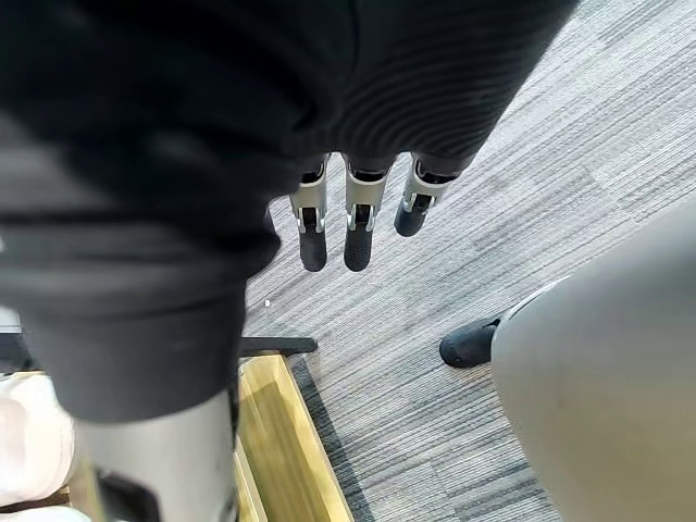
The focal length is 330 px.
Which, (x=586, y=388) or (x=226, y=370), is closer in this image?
(x=226, y=370)

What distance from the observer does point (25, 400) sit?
23.8cm

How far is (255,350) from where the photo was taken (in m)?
0.491

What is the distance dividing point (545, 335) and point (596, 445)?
0.033m

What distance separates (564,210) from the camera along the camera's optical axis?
49.3 cm

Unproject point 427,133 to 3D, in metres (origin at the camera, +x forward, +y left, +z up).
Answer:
(0.084, -0.023, 0.036)

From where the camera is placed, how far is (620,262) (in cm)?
9.3

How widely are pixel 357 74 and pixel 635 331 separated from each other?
0.090 metres

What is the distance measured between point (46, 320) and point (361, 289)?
0.574 m

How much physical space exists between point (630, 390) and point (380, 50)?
0.097 meters

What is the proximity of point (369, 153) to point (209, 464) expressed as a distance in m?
0.083

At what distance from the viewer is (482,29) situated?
55mm

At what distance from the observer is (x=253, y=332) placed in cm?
70.3

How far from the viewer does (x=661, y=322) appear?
0.254 ft

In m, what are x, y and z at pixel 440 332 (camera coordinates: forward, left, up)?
(0.545, -0.170, -0.097)

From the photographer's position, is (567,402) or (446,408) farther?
(446,408)

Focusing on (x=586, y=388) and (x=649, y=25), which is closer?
(x=586, y=388)

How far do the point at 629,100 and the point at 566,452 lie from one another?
607mm

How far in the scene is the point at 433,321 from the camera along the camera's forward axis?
21.74 inches

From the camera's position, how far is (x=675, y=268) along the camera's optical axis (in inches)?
3.10

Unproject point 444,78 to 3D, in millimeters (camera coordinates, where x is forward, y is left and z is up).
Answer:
(65, -21, 39)

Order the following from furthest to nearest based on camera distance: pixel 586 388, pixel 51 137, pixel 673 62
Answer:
pixel 673 62 → pixel 586 388 → pixel 51 137

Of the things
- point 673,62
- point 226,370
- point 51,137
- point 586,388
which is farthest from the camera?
point 673,62
